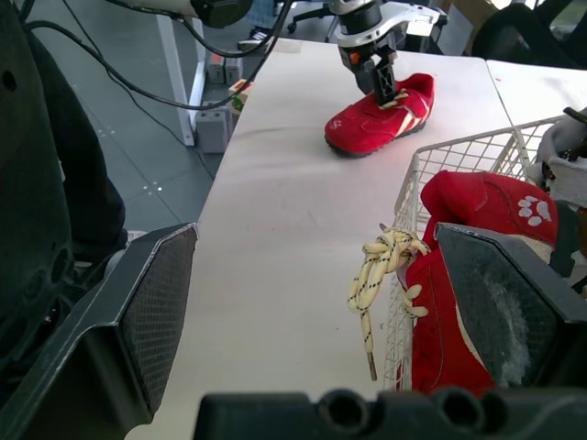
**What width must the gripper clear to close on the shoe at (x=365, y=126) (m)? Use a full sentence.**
The shoe at (x=365, y=126) is roughly 0.07 m across.

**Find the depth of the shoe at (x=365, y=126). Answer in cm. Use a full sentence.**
In this image, the depth of the shoe at (x=365, y=126) is roughly 43 cm.

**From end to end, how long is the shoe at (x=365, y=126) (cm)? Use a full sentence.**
A ruler laid along the shoe at (x=365, y=126) would read about 15 cm.

